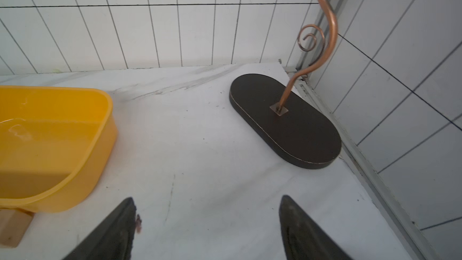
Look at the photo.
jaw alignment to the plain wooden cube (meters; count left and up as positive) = [+0.218, -0.108]
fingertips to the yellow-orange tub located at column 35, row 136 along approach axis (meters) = 0.178
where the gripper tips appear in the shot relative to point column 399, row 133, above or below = below
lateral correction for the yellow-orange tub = left
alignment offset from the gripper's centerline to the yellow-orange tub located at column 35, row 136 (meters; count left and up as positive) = [+0.282, -0.089]
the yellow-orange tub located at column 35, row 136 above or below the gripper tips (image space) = above
